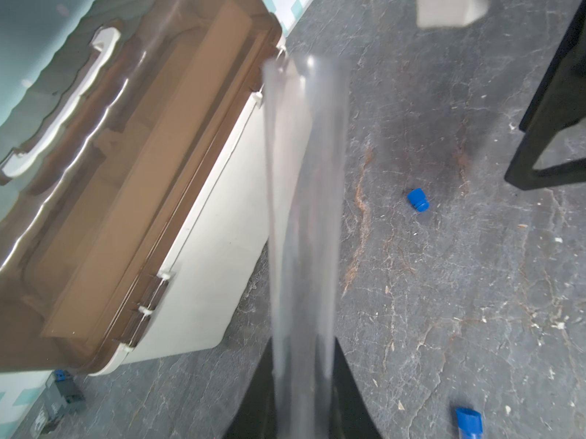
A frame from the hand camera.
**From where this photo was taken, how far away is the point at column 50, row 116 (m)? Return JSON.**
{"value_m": 0.171}

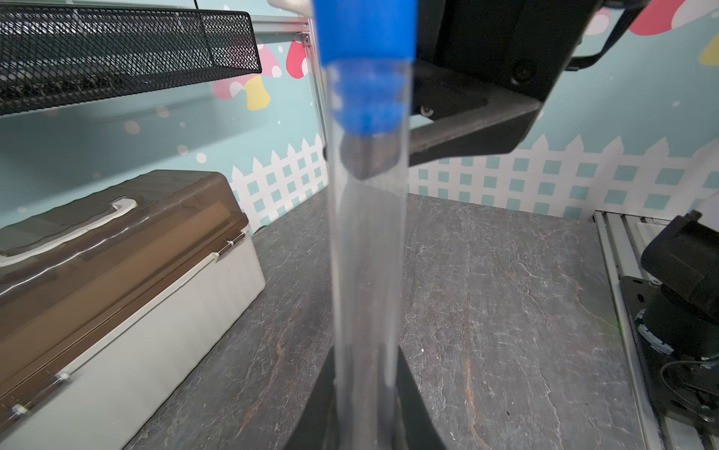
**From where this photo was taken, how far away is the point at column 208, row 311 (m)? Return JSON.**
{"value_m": 0.358}

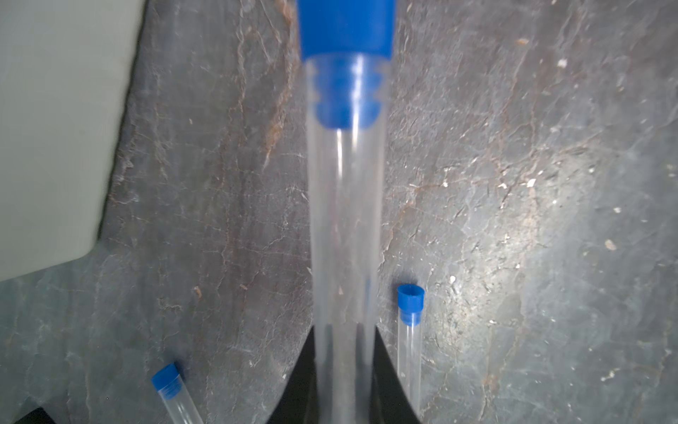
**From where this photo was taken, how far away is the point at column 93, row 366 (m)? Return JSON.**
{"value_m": 0.206}

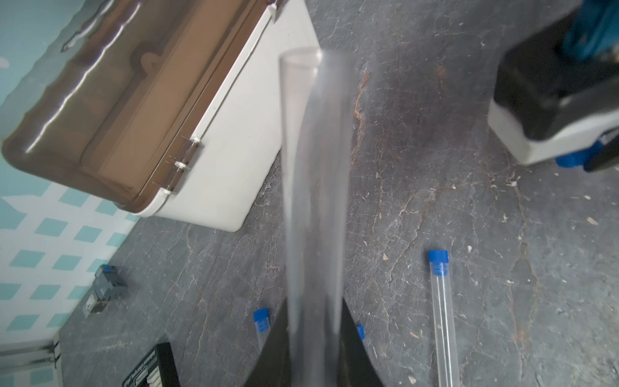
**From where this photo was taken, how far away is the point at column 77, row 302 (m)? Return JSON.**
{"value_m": 0.454}

